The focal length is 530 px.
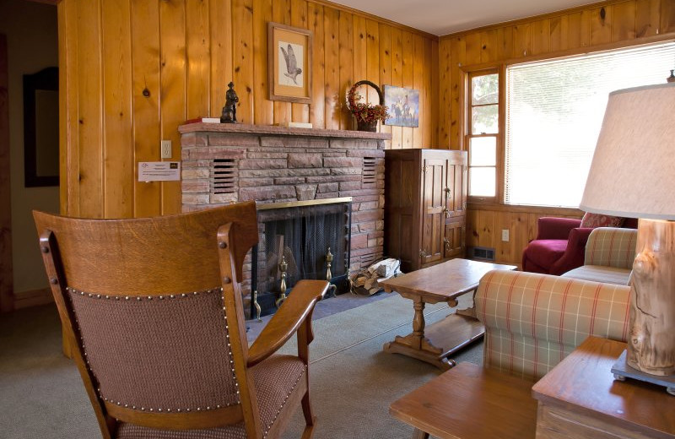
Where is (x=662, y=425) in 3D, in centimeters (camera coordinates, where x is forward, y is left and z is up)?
(113, -69, -44)

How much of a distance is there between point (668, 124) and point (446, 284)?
6.45 feet

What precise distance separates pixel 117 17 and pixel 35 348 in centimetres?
207

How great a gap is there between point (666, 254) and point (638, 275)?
0.08 metres

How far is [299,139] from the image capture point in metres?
4.09

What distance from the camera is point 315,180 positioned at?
4258 millimetres

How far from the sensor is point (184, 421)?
1293 millimetres

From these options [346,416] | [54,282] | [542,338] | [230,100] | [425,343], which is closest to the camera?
[54,282]

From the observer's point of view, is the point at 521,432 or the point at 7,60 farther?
the point at 7,60

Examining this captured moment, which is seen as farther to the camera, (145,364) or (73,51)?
(73,51)

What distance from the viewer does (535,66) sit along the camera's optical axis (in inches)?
203

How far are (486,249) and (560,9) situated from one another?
2.40m

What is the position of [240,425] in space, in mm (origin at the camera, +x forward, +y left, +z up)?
(1335, 245, -519)

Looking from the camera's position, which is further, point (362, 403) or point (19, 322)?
point (19, 322)

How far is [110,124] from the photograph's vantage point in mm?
3240

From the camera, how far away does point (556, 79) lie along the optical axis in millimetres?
5020

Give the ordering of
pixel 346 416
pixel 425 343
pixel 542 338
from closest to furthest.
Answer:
1. pixel 542 338
2. pixel 346 416
3. pixel 425 343

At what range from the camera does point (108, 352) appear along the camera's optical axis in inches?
50.2

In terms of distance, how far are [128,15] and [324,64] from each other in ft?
5.71

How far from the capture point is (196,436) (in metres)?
1.33

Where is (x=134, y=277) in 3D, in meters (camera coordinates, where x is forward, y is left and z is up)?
(1.19, 0.45, -0.13)

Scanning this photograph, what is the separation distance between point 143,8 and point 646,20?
13.1ft

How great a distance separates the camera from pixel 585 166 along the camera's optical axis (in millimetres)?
4863
